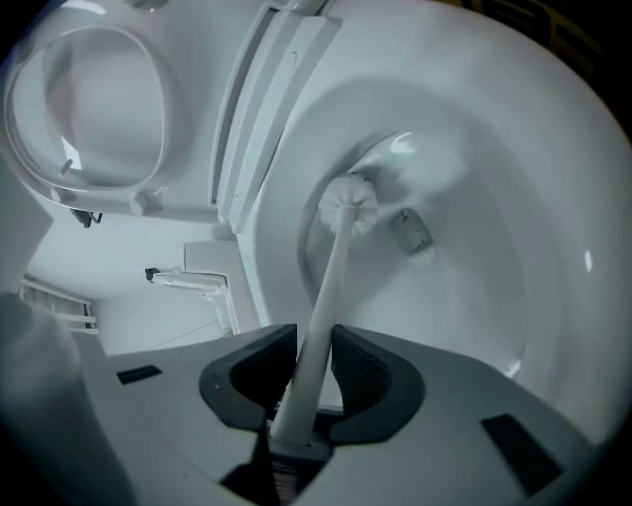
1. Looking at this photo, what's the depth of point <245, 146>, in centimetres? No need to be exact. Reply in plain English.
Point <245, 146> sits about 17 cm away.
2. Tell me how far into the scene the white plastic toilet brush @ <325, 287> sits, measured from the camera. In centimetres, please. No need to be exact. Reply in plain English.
That's 12 cm.
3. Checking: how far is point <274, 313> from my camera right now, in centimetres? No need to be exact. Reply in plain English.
Around 23 cm.
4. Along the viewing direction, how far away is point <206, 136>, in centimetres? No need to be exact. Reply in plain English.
16 cm, roughly.
